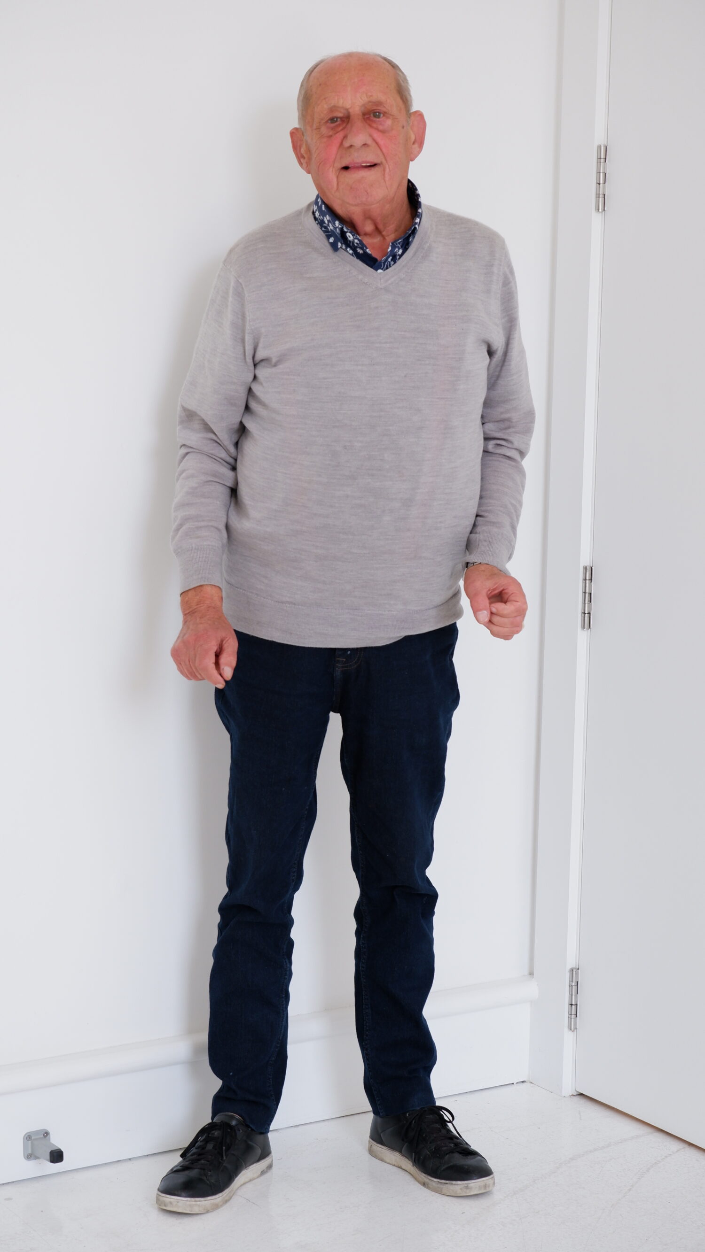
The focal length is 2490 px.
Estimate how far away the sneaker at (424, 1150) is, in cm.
393.6
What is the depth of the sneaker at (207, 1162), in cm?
384.9
